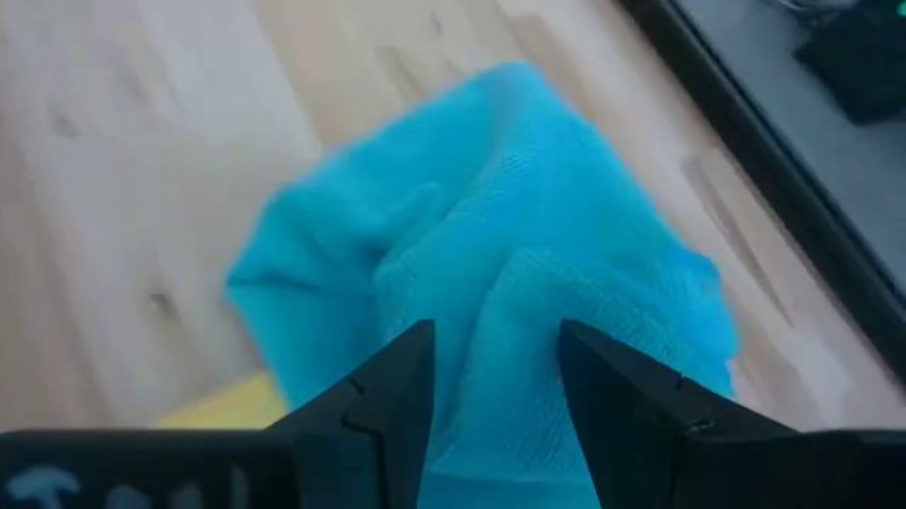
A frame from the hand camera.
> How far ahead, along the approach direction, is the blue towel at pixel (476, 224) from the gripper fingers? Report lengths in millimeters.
Still 30 mm.
